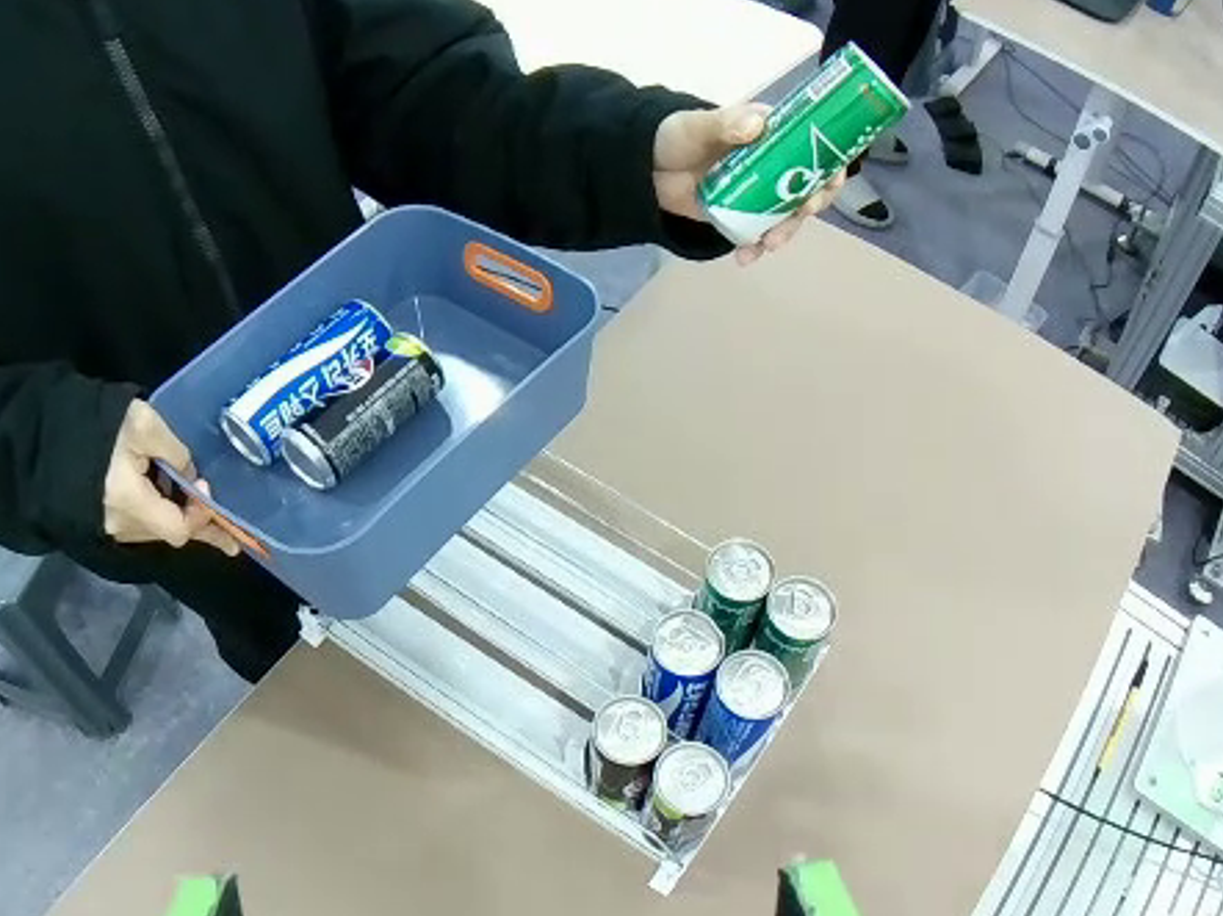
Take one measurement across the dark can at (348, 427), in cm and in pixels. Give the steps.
Physical size ≈ 11.9 cm
Edges: (297, 475), (427, 355)
Apparent size = √((427 - 297)² + (475 - 355)²) = 177 px
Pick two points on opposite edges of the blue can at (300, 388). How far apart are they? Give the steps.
Physical size ≈ 13.3 cm
Edges: (236, 445), (379, 319)
Apparent size = √((379 - 236)² + (445 - 319)²) = 191 px
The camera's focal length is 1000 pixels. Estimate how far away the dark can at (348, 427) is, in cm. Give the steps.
Depth = focal length × physical size / apparent size = 1000 × 11.9 / 177 = 67.2 cm
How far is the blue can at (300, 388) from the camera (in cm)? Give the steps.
Depth = focal length × physical size / apparent size = 1000 × 13.3 / 191 = 69.6 cm
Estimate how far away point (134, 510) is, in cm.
56.3
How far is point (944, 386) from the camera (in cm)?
97.0
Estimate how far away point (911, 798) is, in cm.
76.3
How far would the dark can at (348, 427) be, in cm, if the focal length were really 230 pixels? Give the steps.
Depth = focal length × physical size / apparent size = 230 × 11.9 / 177 = 15.5 cm
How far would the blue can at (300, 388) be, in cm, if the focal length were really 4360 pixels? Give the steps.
Depth = focal length × physical size / apparent size = 4360 × 13.3 / 191 = 303.6 cm
